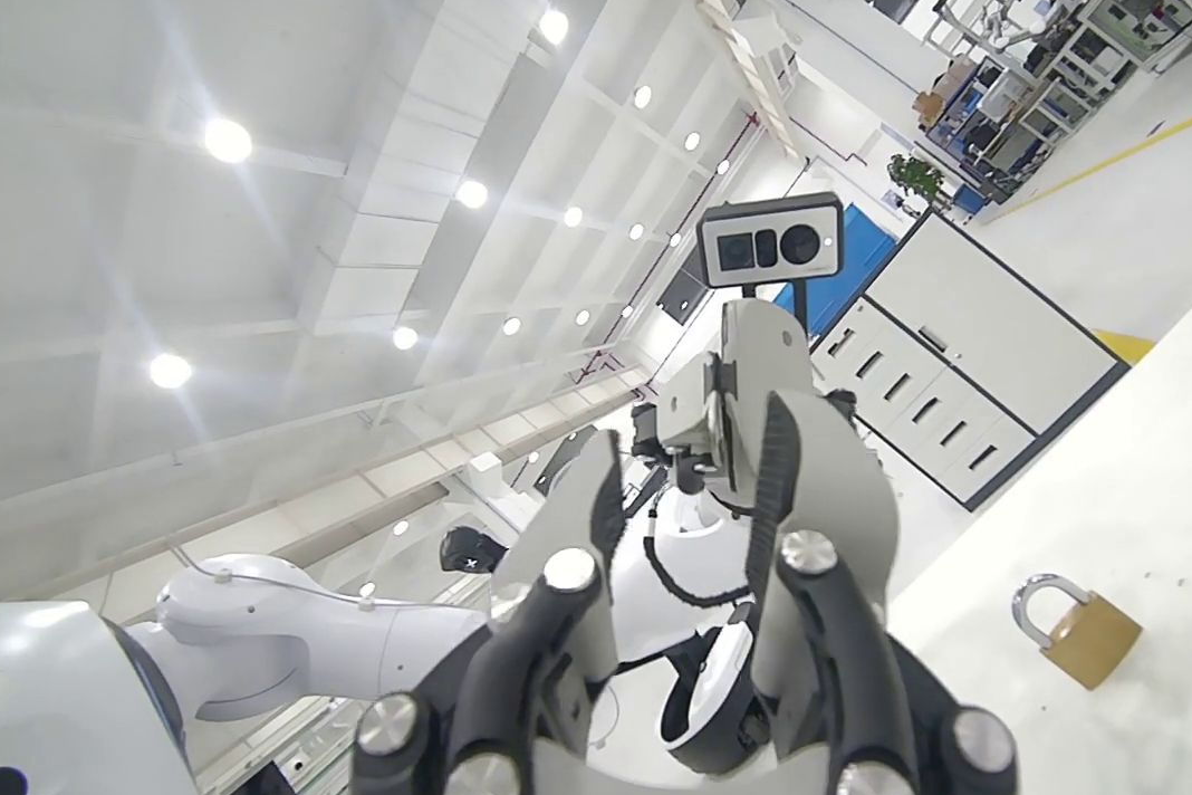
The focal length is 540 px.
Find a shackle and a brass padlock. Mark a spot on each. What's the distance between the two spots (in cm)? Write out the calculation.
Shackle: at (1019, 606), depth ~ 28.7 cm
Brass padlock: at (1087, 640), depth ~ 27.2 cm
Offset in the image plane ~ 3.2 cm
Depth offset = 28.7 - 27.2 = 1.5 cm
Distance = sqrt(offset in the image plane**2 + depth offset**2) = sqrt(3.2**2 + 1.5**2) = 3.5 cm
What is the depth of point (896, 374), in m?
1.760
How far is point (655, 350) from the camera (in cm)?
619.0
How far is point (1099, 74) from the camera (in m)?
4.091
